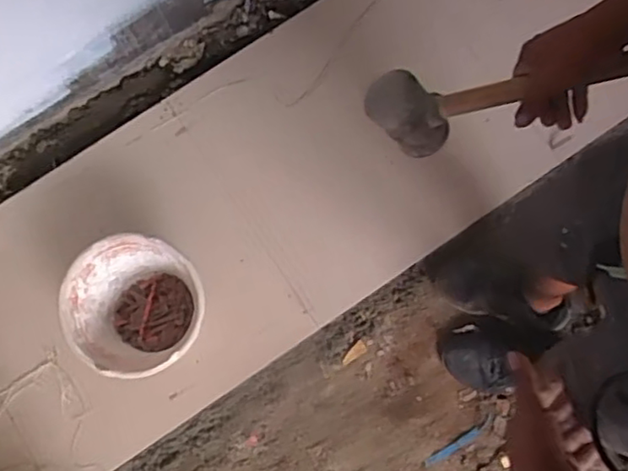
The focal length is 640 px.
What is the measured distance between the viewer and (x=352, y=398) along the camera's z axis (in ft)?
4.14

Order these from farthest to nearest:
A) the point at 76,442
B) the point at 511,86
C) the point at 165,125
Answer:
the point at 165,125 → the point at 76,442 → the point at 511,86

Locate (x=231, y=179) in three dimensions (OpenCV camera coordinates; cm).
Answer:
(-16.9, -11.5, 132.3)

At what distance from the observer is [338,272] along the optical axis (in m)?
1.27

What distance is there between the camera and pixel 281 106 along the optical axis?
53.29 inches

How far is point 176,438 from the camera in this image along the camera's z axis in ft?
4.07

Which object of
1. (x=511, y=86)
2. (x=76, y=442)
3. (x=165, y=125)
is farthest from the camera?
(x=165, y=125)

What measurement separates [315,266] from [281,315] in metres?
0.12

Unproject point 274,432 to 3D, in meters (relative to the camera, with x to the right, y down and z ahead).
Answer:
(-0.077, 0.387, 1.263)

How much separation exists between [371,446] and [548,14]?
0.99m

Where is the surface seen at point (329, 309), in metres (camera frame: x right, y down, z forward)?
(0.031, 0.145, 1.257)

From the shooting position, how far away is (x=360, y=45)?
4.498 ft

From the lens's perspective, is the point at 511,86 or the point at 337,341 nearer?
the point at 511,86

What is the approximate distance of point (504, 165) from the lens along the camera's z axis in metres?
1.30

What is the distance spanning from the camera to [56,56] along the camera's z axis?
124.5 cm

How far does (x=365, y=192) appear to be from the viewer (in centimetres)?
131.4

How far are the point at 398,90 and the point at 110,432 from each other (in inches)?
35.33

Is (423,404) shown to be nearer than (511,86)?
No

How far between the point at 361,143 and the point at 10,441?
89.8 cm

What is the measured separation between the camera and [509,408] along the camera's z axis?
4.022ft

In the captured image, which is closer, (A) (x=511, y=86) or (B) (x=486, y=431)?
(A) (x=511, y=86)

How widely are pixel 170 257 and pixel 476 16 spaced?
832 mm

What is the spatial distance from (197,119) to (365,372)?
0.62m
